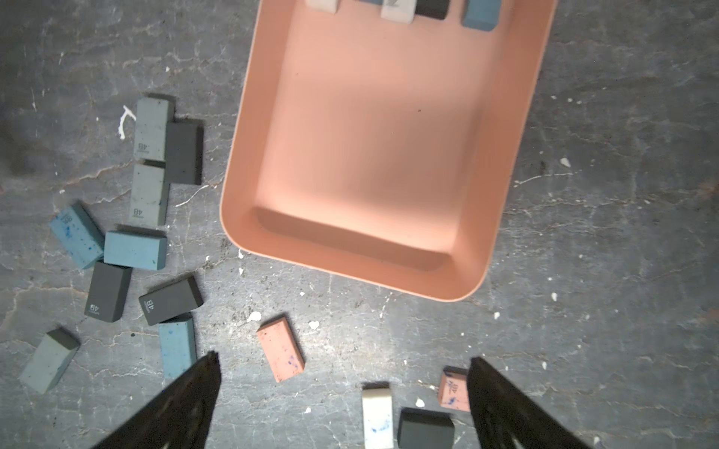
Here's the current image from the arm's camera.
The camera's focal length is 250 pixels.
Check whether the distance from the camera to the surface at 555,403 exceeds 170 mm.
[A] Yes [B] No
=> A
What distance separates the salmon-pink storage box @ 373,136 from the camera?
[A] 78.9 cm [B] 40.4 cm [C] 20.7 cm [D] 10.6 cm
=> C
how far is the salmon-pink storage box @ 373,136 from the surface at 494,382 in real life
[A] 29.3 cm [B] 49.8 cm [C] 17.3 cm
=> C
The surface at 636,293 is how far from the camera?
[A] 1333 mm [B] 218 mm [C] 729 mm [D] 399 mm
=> B
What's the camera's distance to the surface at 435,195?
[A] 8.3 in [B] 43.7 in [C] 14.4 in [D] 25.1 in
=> A
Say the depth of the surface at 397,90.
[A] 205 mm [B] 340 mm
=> A
